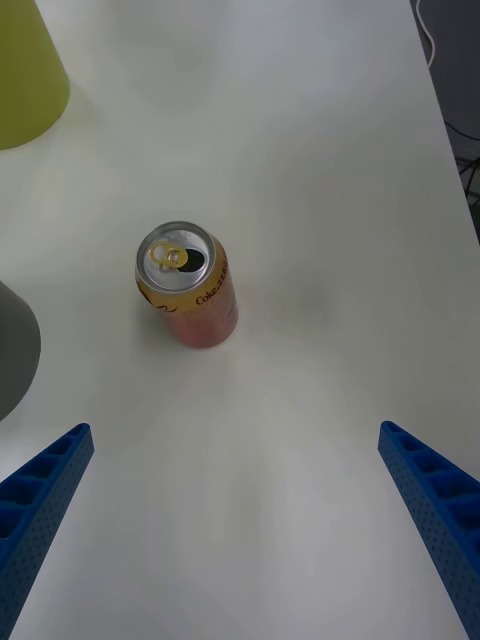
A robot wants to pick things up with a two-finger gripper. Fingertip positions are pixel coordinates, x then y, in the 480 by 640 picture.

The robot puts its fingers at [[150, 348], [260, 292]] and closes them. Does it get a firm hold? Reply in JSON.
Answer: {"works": false, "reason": "slips"}

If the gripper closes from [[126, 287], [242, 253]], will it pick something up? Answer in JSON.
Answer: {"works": true}

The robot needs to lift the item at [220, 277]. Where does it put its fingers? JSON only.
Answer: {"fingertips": [[132, 306], [240, 255]]}

